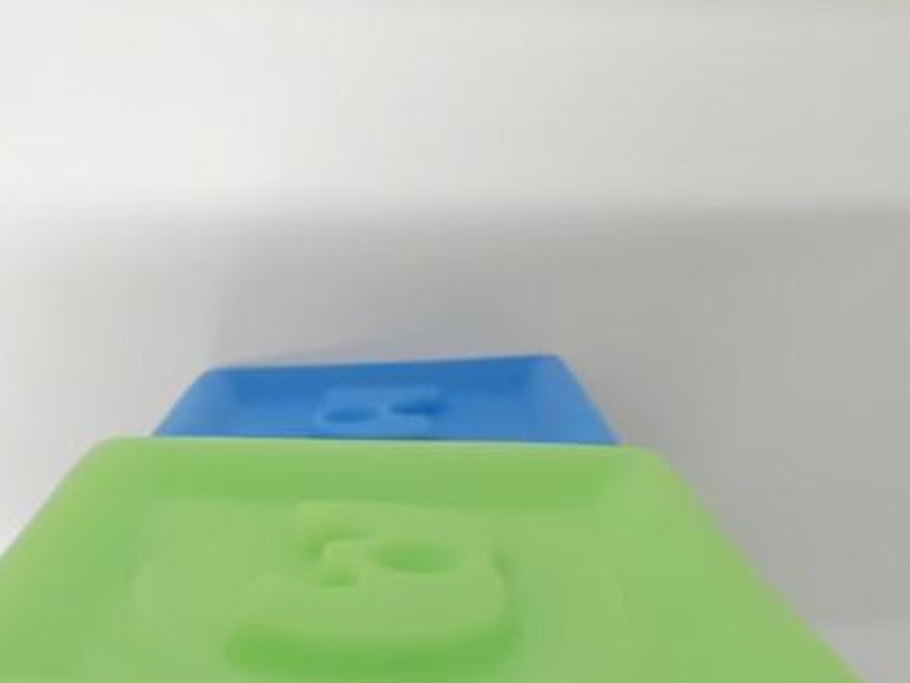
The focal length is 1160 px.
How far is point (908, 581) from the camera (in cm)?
18.3
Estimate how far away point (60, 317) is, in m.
0.172
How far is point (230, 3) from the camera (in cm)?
16.0
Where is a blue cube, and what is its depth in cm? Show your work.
Location: (475, 397)
Endpoints: (187, 392), (588, 400)
Apparent size = √((588 − 187)² + (400 − 392)²) = 401 px
Physical size ≈ 5.6 cm
Distance = focal length × physical size / apparent size = 1160 × 5.6 / 401 = 16.2 cm
